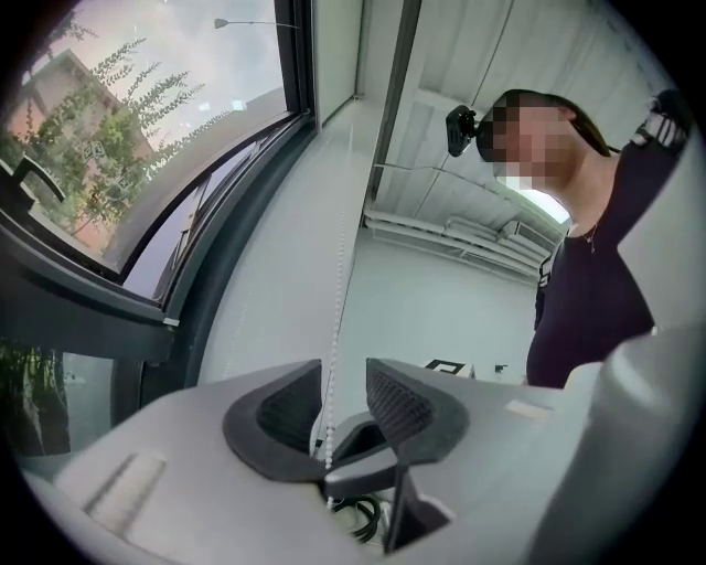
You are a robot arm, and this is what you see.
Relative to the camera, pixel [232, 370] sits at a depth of 235 mm.
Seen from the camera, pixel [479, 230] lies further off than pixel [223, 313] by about 1589 mm.
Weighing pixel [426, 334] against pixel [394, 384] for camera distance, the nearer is pixel [394, 384].
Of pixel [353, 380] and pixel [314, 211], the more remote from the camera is pixel [353, 380].
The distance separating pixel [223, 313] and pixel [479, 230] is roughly 2659 mm.
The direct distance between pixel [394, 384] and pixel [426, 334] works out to 2028 mm.
